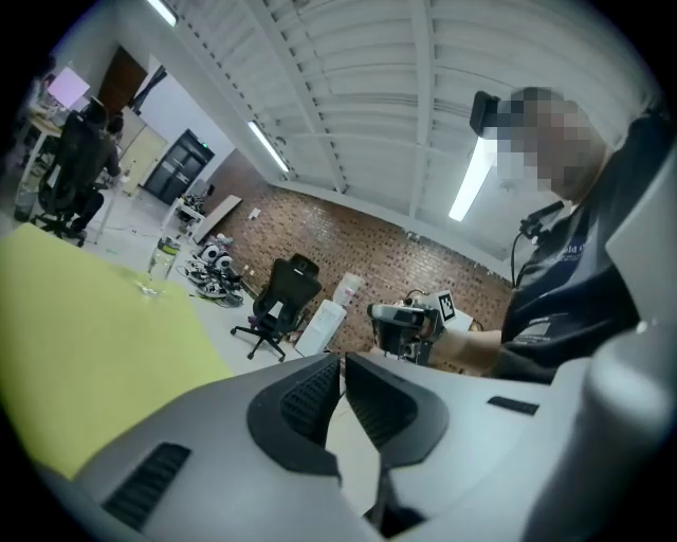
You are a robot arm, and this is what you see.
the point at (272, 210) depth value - 11.2 feet
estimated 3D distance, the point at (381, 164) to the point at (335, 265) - 5.6 feet
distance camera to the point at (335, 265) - 8.5 feet
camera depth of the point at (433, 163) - 5.2 feet
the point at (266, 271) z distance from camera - 9.7 feet
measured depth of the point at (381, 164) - 6.7 feet
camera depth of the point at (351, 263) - 8.3 feet
